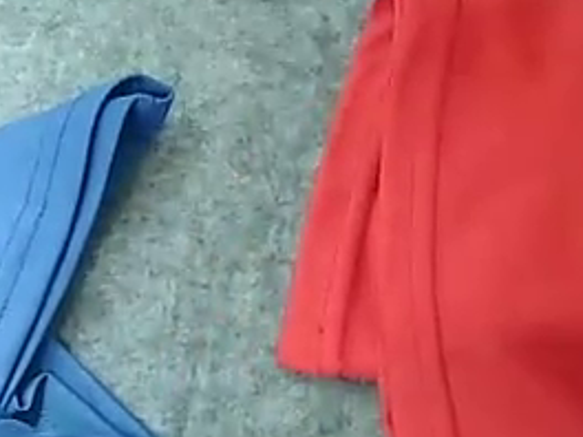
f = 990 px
Are the camera and the point at (36,307) separated by more than 15cm?
A) Yes B) No
-> A) Yes
Estimate the camera's range to the point at (93,349).
A) 64cm B) 29cm C) 139cm D) 302cm
-> B) 29cm
I'm checking: the point at (325,312) further than 20cm from the camera?
A) Yes B) No
-> A) Yes
Find the depth of the point at (544,327).
A) 48cm B) 14cm C) 26cm
-> C) 26cm
Any idea how far the point at (36,307) is from the point at (325,312)?
A) 4cm B) 9cm C) 6cm D) 13cm
-> B) 9cm
